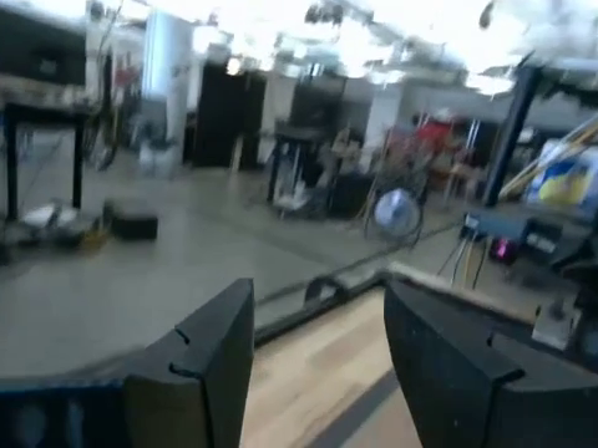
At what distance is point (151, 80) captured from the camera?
143.27 inches

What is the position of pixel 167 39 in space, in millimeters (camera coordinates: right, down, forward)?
(-1202, -1686, 3635)

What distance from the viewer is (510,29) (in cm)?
366.3

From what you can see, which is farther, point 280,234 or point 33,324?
point 280,234

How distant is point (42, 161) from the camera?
3.49m

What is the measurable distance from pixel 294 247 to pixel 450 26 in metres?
2.77

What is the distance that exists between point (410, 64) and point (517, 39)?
3.303 feet

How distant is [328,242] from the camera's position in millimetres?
2935

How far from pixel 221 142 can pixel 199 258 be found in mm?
2024

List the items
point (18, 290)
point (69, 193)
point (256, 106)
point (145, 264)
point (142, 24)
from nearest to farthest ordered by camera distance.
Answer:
point (18, 290)
point (145, 264)
point (69, 193)
point (142, 24)
point (256, 106)

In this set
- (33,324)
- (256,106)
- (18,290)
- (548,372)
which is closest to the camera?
(548,372)

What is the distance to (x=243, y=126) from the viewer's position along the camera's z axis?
13.923 ft

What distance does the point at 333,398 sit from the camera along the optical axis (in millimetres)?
394

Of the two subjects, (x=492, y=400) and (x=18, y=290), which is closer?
(x=492, y=400)

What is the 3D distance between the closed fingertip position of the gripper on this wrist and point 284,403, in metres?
0.31

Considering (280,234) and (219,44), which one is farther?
(219,44)

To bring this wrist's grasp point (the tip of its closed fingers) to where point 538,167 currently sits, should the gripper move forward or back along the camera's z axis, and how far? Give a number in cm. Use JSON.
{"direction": "forward", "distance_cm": 95.1}

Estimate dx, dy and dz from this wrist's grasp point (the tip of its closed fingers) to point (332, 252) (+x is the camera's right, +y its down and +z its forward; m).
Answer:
(0.216, 0.173, 2.681)

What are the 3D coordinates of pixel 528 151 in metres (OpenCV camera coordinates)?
(0.611, -0.194, 1.088)

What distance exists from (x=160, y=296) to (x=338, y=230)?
61.76 inches

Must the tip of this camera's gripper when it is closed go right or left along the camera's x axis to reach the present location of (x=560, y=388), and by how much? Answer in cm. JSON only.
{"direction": "right", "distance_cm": 2.7}

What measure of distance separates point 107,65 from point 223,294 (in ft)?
12.99

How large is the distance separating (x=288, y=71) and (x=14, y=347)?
11.787 ft

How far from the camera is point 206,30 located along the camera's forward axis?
3850 mm

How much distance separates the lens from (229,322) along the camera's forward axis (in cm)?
7.8

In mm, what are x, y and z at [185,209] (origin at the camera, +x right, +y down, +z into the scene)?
(-954, -119, 3338)

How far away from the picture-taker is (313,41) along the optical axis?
4180mm
